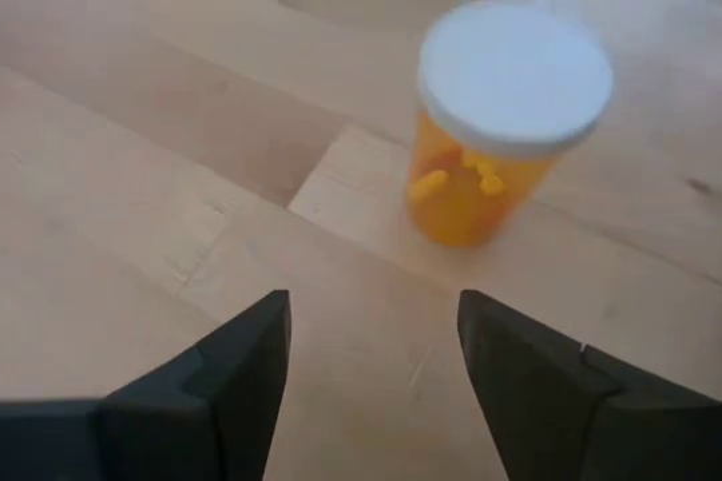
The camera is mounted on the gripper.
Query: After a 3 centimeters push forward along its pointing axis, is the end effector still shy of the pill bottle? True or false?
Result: False.
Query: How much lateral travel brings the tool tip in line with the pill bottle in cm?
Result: I'd say 3.1 centimeters to the right.
